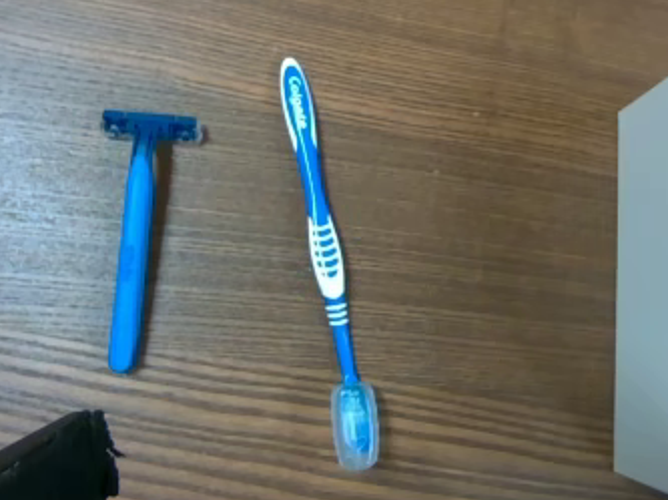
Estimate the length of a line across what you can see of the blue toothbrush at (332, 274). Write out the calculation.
Physical size ≈ 18.0 cm
Edges: (301, 71), (362, 468)
Size in pixels = √((362 - 301)² + (468 - 71)²) = 402 px
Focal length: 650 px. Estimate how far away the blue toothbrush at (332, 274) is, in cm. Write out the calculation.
Depth = focal length · physical size / size in pixels = 650 · 18.0 / 402 = 29.1 cm
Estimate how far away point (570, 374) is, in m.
0.32
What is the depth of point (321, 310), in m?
0.30
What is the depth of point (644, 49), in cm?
35.9
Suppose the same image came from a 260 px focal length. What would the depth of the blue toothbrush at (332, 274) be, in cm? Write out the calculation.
Depth = focal length · physical size / size in pixels = 260 · 18.0 / 402 = 11.6 cm
